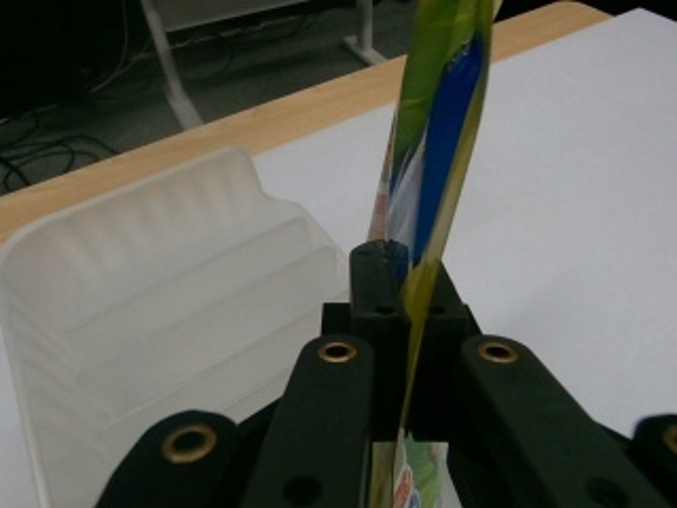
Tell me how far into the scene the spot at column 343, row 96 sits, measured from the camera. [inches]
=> Somewhere near 18.2 inches.
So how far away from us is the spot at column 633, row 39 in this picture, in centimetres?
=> I'd say 47.8 centimetres.
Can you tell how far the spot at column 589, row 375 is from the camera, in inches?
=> Around 9.7 inches.
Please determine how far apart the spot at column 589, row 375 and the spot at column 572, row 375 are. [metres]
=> Around 0.009 metres.
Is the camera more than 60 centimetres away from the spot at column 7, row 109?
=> yep
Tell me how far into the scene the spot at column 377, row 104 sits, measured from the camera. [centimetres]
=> 44.8 centimetres or so.
